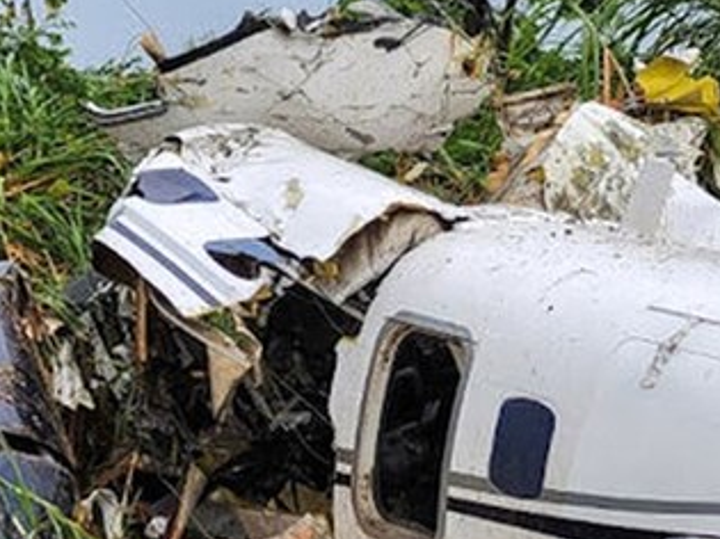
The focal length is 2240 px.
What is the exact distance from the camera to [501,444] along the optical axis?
25.2 ft

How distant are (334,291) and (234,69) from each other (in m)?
2.34

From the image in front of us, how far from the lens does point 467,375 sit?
793 cm

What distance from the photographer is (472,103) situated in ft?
35.9

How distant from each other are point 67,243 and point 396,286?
358 cm

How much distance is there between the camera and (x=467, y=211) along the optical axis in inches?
354

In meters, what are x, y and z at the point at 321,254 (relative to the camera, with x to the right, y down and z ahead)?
(-0.15, -0.06, 8.68)

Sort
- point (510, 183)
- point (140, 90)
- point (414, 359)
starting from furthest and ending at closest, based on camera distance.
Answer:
point (140, 90) > point (510, 183) > point (414, 359)

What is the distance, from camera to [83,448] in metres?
9.61

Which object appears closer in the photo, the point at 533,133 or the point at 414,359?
the point at 414,359

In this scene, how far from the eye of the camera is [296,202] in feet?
29.9

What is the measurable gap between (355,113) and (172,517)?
2.54 metres

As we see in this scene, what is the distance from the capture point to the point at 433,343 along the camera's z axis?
8329 millimetres

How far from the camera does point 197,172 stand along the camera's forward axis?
9604mm

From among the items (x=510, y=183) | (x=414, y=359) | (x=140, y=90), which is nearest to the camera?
(x=414, y=359)

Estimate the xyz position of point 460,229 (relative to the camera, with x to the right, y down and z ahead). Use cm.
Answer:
(39, -15, 873)

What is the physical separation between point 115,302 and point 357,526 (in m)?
1.93

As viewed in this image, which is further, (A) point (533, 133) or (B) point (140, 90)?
(B) point (140, 90)

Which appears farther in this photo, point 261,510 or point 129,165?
point 129,165

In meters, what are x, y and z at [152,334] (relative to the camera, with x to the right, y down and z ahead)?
(-0.87, 0.27, 9.31)

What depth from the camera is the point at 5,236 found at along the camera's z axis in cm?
1142

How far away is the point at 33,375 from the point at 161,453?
63 centimetres

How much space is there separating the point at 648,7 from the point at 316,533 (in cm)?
708
